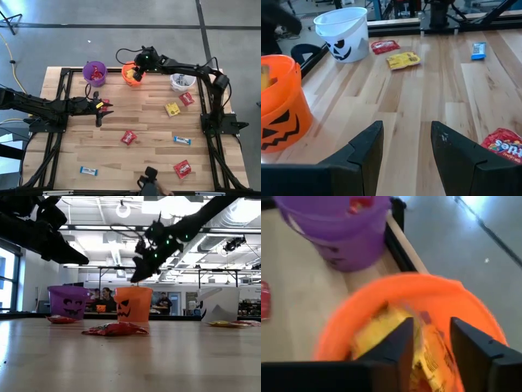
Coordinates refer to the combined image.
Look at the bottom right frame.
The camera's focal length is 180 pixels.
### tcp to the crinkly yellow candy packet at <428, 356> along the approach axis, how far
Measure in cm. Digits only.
2.9

